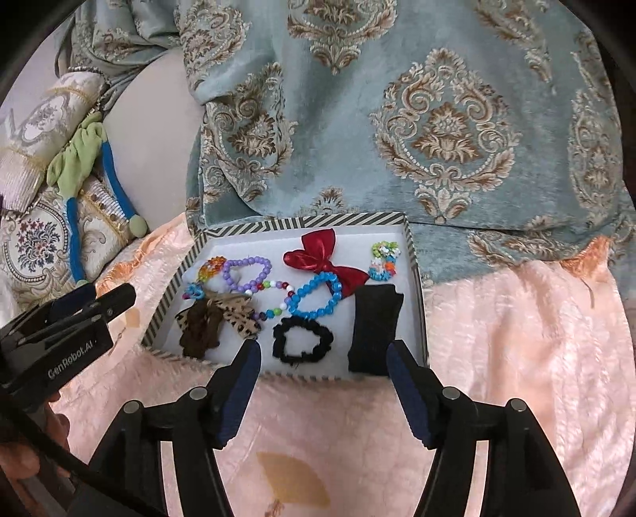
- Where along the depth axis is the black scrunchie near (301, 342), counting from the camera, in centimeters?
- 25.4 cm
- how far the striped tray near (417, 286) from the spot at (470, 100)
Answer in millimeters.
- 278 mm
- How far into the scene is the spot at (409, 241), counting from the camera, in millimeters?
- 285 mm
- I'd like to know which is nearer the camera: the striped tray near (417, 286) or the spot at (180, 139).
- the striped tray near (417, 286)
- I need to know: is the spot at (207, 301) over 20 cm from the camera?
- yes
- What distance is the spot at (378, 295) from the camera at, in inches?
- 9.7 in
